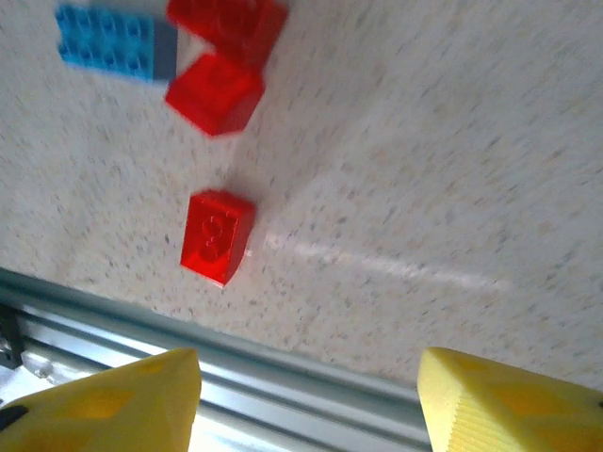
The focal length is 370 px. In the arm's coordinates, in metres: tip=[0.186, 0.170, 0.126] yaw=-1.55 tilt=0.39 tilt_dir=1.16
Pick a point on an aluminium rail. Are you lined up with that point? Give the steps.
Aluminium rail: at (283, 387)
Where the gripper would land: (383, 234)
Offset right in the image ~ -0.066 m
Offset up in the image ~ -0.122 m
Image right, in the arm's axes = (cos(yaw), sin(yaw)) = (cos(-1.55), sin(-1.55)) = (0.021, -1.000)
Image up, in the arm's axes = (-sin(yaw), cos(yaw)) = (1.000, 0.021)
Move = offset right * image right + offset up * image up = -0.066 * (0.021, -1.000) + (-0.122) * (1.000, 0.021) = (-0.123, 0.063) m
New position = tip + move = (0.186, 0.170) + (-0.123, 0.063) = (0.063, 0.233) m
Length of the move = sqrt((-0.123)**2 + 0.063**2) = 0.138 m
Lined up (within 0.02 m)? 0.138 >= 0.02, so no
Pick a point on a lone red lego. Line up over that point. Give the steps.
Lone red lego: at (218, 235)
Where the gripper would land: (383, 234)
Offset right in the image ~ -0.088 m
Offset up in the image ~ -0.002 m
Image right, in the arm's axes = (cos(yaw), sin(yaw)) = (cos(-1.55), sin(-1.55)) = (0.021, -1.000)
Image up, in the arm's axes = (-sin(yaw), cos(yaw)) = (1.000, 0.021)
Move = offset right * image right + offset up * image up = -0.088 * (0.021, -1.000) + (-0.002) * (1.000, 0.021) = (-0.004, 0.088) m
New position = tip + move = (0.186, 0.170) + (-0.004, 0.088) = (0.182, 0.258) m
Length of the move = sqrt((-0.004)**2 + 0.088**2) = 0.088 m
Lined up to begin with (within 0.02 m)? 0.088 >= 0.02, so no
